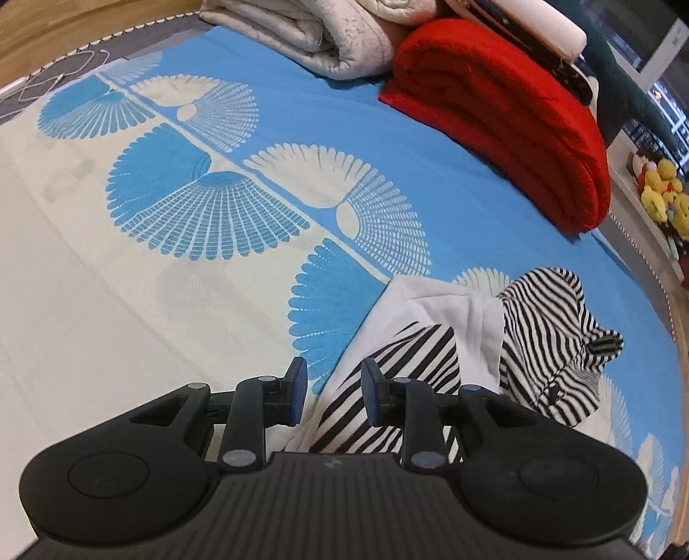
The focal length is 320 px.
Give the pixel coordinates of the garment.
(435, 314)
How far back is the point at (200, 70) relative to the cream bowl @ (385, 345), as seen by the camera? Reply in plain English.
No cream bowl in view, so I can't say.
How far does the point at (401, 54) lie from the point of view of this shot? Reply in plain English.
Approximately 0.506 metres.
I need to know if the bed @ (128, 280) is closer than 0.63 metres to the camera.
yes
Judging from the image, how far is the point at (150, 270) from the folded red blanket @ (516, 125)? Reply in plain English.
Estimated: 0.646 metres.
